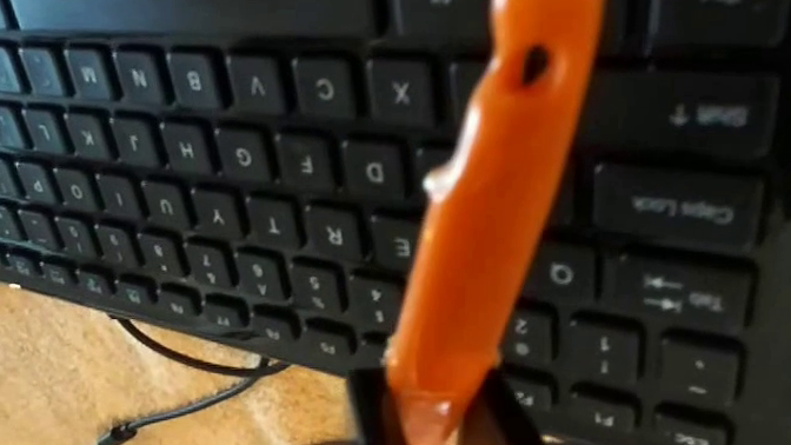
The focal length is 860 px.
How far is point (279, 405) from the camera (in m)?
0.340
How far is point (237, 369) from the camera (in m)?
0.329
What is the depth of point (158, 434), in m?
0.422
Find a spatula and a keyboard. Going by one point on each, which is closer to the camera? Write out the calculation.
Spatula: at (492, 196), depth ≈ 12.5 cm
Keyboard: at (212, 161), depth ≈ 22.3 cm
Comparison: 12.5 < 22.3
Answer: spatula
